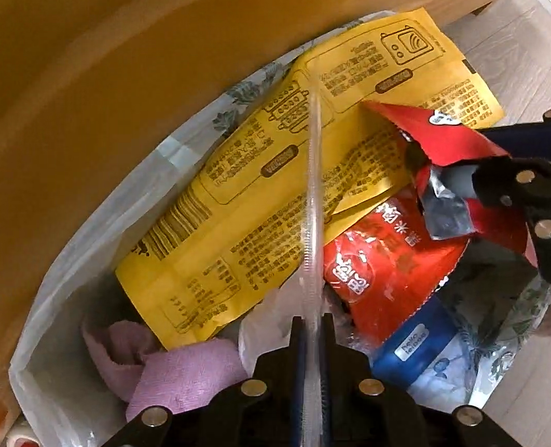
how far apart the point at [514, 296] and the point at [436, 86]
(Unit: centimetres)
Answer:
13.1 centimetres.
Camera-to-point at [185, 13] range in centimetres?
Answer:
6.9 centimetres.
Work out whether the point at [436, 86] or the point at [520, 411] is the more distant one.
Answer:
The point at [520, 411].
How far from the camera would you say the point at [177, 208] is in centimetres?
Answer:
13.7 centimetres.
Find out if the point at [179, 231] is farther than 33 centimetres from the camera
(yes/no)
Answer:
No.
